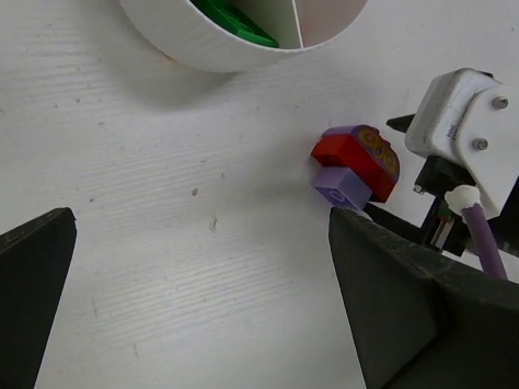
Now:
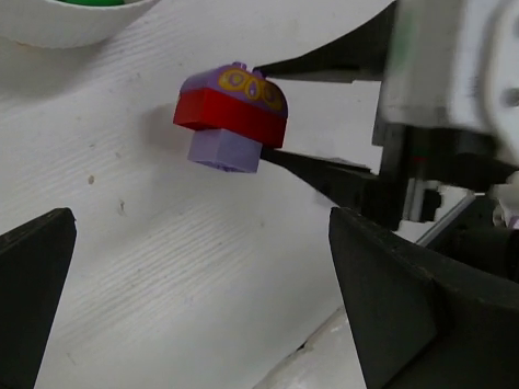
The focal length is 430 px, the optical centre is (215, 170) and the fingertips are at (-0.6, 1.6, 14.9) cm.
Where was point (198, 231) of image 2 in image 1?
[274, 265]
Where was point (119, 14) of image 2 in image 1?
[268, 55]
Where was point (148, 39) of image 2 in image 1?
[272, 79]
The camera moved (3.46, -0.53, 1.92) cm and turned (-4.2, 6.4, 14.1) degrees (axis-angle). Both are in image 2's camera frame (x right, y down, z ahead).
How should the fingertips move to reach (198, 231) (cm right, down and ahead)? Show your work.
Match in image 1: (274, 265)
Lens distortion: small
With the camera's turn undone = (274, 265) rotated by (4.2, -6.4, -14.1) degrees = (243, 221)
Parallax in x = 243 - 198 = 45 px
Pixels from centre = 243 - 215 = 28 px
Depth = (focal length * move right - pixels from centre * move ahead) / parallax = (430 * 3.46 - 28 * 1.92) / 45 = (1487.8 - 53.76) / 45 = 1434.04 / 45 = 31.9 cm
Right of the camera = (x - centre x) * depth / focal length = (198 - 215) * 31.9 / 430 = -1.3 cm
Down from the camera = (y - centre y) * depth / focal length = (231 - 170) * 31.9 / 430 = 4.5 cm
From the fingertips = (right, down, depth) - fingertips = (-1.3, 4.5, 31.9) - (-0.6, 1.6, 14.9) = (-0.7, 2.9, 17.0) cm
If I closed now, would that point be between the fingertips? no
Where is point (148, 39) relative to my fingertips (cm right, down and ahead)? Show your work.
Match in image 1: (272, 79)
Lens distortion: small
With the camera's turn undone = (272, 79) rotated by (4.2, -6.4, -14.1) degrees = (197, 41)
Parallax in x = 197 - 148 = 49 px
Pixels from centre = 197 - 215 = -18 px
Depth = (focal length * move right - pixels from centre * move ahead) / parallax = (430 * 3.46 - (-18) * 1.92) / 49 = (1487.8 - (-34.56)) / 49 = 1522.36 / 49 = 31.1 cm
Right of the camera = (x - centre x) * depth / focal length = (148 - 215) * 31.1 / 430 = -4.8 cm
Down from the camera = (y - centre y) * depth / focal length = (39 - 170) * 31.1 / 430 = -9.5 cm
From the fingertips = (right, down, depth) - fingertips = (-4.8, -9.5, 31.1) - (-0.6, 1.6, 14.9) = (-4.2, -11.1, 16.2) cm
If I closed now, would that point be between the fingertips? no
